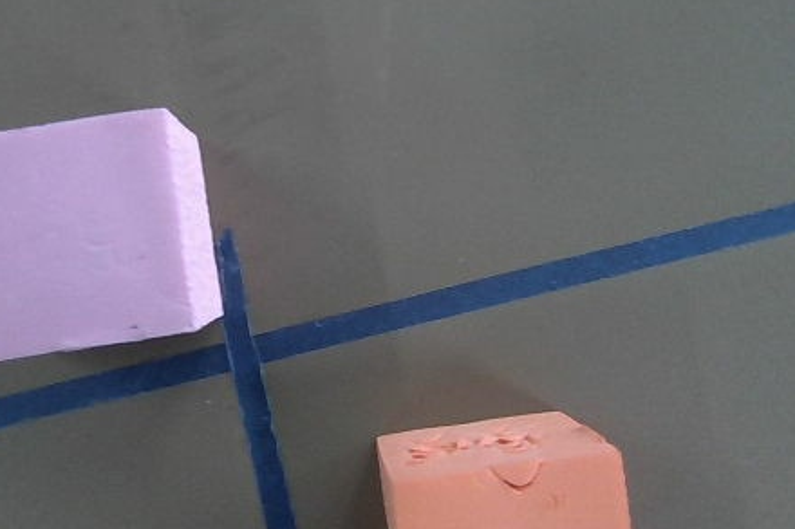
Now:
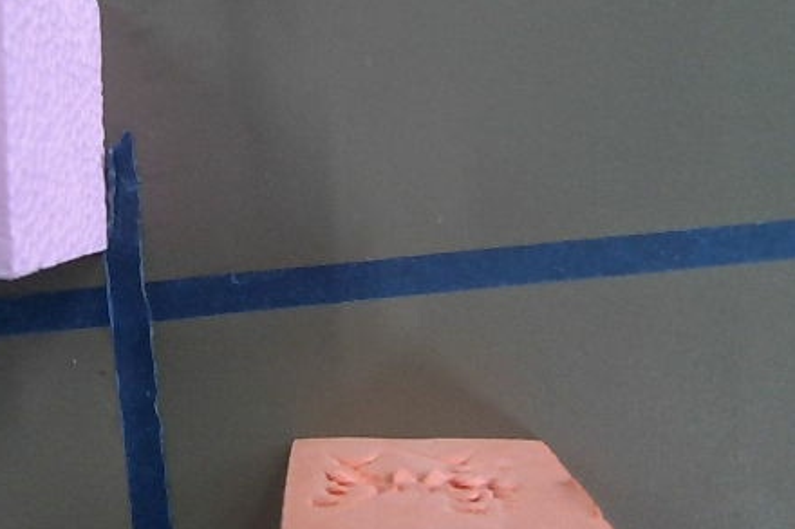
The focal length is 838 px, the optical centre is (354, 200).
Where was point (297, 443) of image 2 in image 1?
[380, 438]
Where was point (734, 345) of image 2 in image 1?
[688, 321]
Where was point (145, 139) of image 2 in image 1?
[241, 231]
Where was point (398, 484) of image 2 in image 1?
[461, 447]
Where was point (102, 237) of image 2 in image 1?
[220, 305]
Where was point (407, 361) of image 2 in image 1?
[452, 366]
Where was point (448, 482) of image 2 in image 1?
[496, 441]
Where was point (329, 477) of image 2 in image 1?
[411, 451]
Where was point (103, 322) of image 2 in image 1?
[226, 369]
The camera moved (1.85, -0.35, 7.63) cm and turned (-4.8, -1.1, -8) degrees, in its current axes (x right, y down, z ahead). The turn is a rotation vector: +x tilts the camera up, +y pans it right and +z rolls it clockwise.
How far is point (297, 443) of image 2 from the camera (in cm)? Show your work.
Match in image 1: (380, 438)
Lens distortion: small
With the camera's turn undone = (380, 438) rotated by (4.8, 1.1, 8) degrees = (367, 366)
Disparity in y = 366 − 443 = -77 px
Pixels from centre = 366 − 200 = 166 px
Depth = (focal length × move down − pixels from centre × move ahead) / disparity = (838 × (-0.35) − 166 × 7.63) / (-77) = (-293.3 − 1266.58) / (-77) = -1559.88 / (-77) = 20.3 cm
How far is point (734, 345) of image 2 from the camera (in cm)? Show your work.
Match in image 1: (688, 321)
Lens distortion: small
With the camera's turn undone = (688, 321) rotated by (4.8, 1.1, 8) degrees = (688, 297)
Disparity in y = 297 − 345 = -48 px
Pixels from centre = 297 − 200 = 97 px
Depth = (focal length × move down − pixels from centre × move ahead) / disparity = (838 × (-0.35) − 97 × 7.63) / (-48) = (-293.3 − 740.11) / (-48) = -1033.41 / (-48) = 21.5 cm
